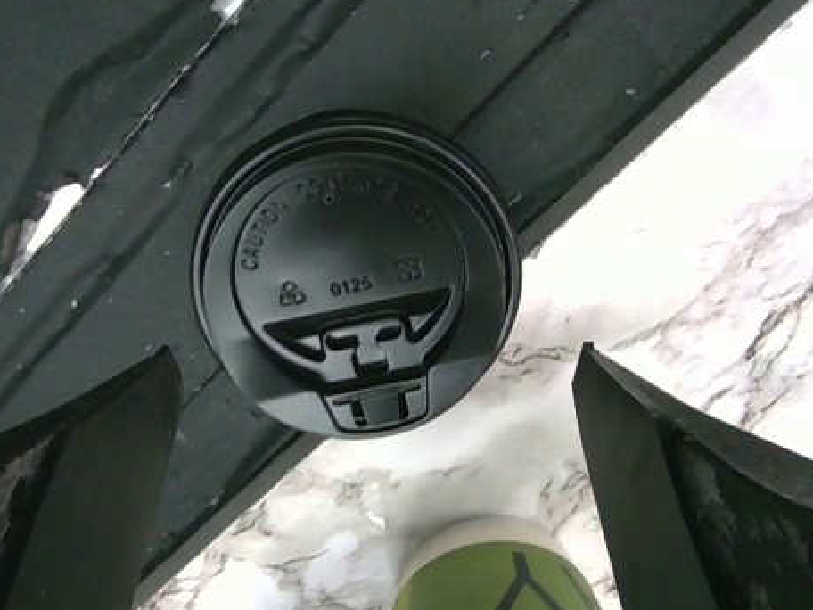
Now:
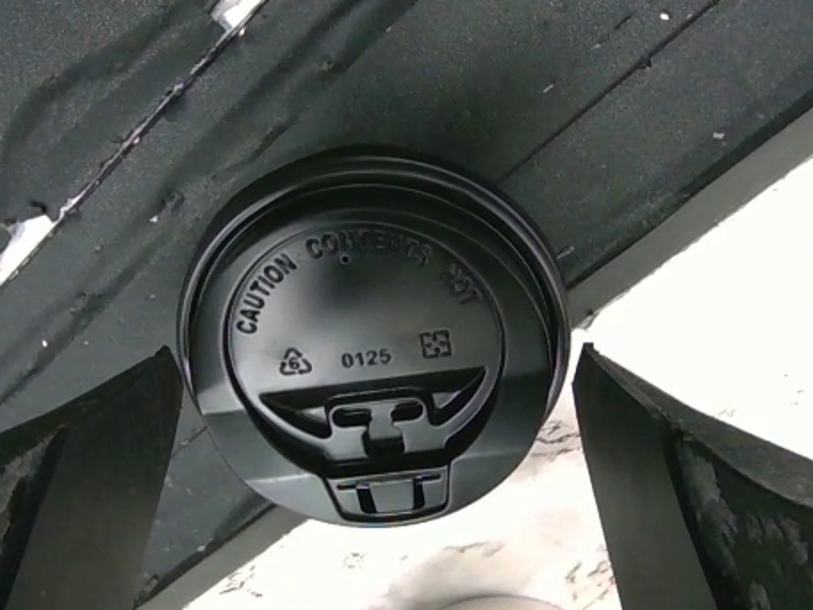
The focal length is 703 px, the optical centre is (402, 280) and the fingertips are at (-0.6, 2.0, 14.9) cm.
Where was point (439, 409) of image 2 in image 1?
[416, 330]
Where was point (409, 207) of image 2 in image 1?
[378, 152]
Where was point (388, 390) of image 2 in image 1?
[371, 314]
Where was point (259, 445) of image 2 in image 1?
[265, 370]
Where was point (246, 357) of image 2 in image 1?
[251, 292]
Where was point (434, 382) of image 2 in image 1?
[409, 304]
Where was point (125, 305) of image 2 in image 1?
[144, 263]
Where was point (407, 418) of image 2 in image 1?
[389, 338]
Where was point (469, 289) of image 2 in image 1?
[433, 219]
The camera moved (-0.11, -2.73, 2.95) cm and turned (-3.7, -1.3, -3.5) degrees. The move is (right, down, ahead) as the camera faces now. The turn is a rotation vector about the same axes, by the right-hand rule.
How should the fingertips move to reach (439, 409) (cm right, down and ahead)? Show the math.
Same point in image 1: (416, 330)
Lens distortion: small
Corrected for the turn = (416, 330) rotated by (3.7, 1.3, 3.5) degrees = (430, 286)
Disparity in y = 286 - 409 = -123 px
Pixels from centre = 286 - 280 = 6 px
Depth = (focal length * move down - pixels from centre * move ahead) / disparity = (703 * (-2.73) - 6 * 2.95) / (-123) = (-1919.19 - 17.7) / (-123) = -1936.89 / (-123) = 15.7 cm
Right of the camera = (x - centre x) * depth / focal length = (439 - 402) * 15.7 / 703 = 0.8 cm
Down from the camera = (y - centre y) * depth / focal length = (409 - 280) * 15.7 / 703 = 2.9 cm
From the fingertips = (right, down, depth) - fingertips = (0.8, 2.9, 15.7) - (-0.6, 2.0, 14.9) = (1.4, 0.9, 0.8) cm
If I closed now, would that point be between the fingertips? maybe
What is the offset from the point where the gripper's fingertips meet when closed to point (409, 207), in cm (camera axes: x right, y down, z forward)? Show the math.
Same point in image 1: (378, 152)
Lens distortion: small
Corrected for the turn = (378, 152) rotated by (3.7, 1.3, 3.5) degrees = (403, 104)
Disparity in y = 104 - 207 = -103 px
Pixels from centre = 104 - 280 = -176 px
Depth = (focal length * move down - pixels from centre * move ahead) / disparity = (703 * (-2.73) - (-176) * 2.95) / (-103) = (-1919.19 - (-519.2)) / (-103) = -1399.99 / (-103) = 13.6 cm
Right of the camera = (x - centre x) * depth / focal length = (409 - 402) * 13.6 / 703 = 0.1 cm
Down from the camera = (y - centre y) * depth / focal length = (207 - 280) * 13.6 / 703 = -1.4 cm
From the fingertips = (right, down, depth) - fingertips = (0.1, -1.4, 13.6) - (-0.6, 2.0, 14.9) = (0.7, -3.4, -1.3) cm
If I closed now, would that point be between the fingertips? no
